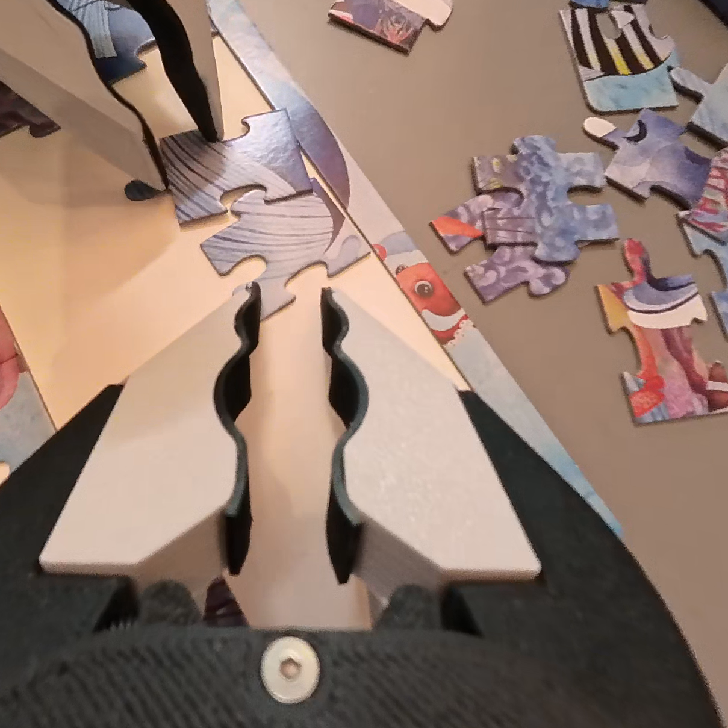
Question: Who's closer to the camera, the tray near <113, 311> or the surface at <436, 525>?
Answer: Of the tray near <113, 311> and the surface at <436, 525>, the shallower in depth is the surface at <436, 525>.

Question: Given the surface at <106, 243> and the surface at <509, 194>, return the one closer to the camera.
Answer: Weighing the surface at <106, 243> against the surface at <509, 194> for camera distance, the nearer is the surface at <106, 243>.

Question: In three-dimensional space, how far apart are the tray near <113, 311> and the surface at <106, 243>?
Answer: Taking depth into account, the tray near <113, 311> and the surface at <106, 243> are 2.4 cm apart.

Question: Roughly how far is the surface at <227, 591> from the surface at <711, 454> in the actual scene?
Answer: Taking depth into account, the surface at <227, 591> and the surface at <711, 454> are 15.6 cm apart.

